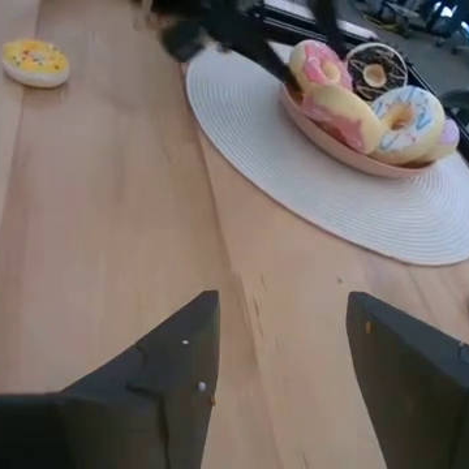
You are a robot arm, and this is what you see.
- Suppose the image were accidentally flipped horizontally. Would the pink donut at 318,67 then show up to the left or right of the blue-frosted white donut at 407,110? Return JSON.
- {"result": "right"}
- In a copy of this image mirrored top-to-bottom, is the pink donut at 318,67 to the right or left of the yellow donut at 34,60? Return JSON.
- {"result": "right"}
